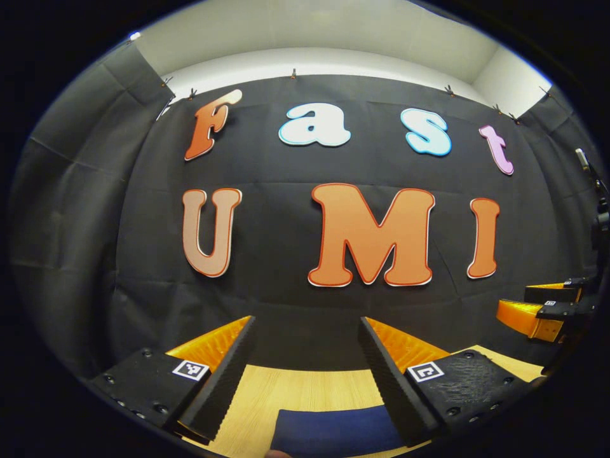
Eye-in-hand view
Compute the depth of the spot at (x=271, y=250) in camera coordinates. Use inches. 22.6
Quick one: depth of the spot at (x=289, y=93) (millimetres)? 636
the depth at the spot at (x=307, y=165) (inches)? 23.1
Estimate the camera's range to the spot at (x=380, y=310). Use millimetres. 530
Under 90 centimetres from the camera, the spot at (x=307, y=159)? yes
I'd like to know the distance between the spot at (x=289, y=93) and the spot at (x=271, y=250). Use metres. 0.679
